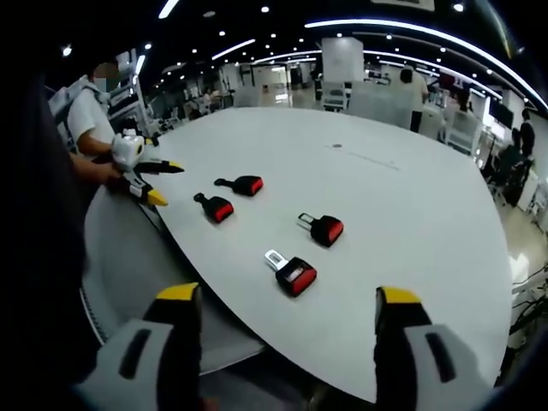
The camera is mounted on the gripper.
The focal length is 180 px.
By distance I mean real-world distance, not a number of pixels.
Operator: How far do you reckon the spot at <295, 240> is from the spot at <223, 111>?
Robot: about 1794mm
Operator: So which is further, the spot at <146, 162> or the spot at <381, 294>?
Robot: the spot at <146, 162>
Operator: At what distance from the camera does the spot at <369, 163> appear?
Robot: about 527mm
Operator: How far from the camera would you say the spot at <223, 111> is?
Robot: about 1626mm
Operator: Depth to the spot at <276, 70>, please.
Robot: about 4569mm
Operator: Is the spot at <295, 240> nearer than 200mm to the camera or not? Yes or no?
Robot: no
Operator: I need to know: is the spot at <283, 204> over 1000mm from the camera? Yes or no?
Robot: no
Operator: How far is the spot at <146, 162> located from the spot at <283, 204>?
Robot: about 353mm
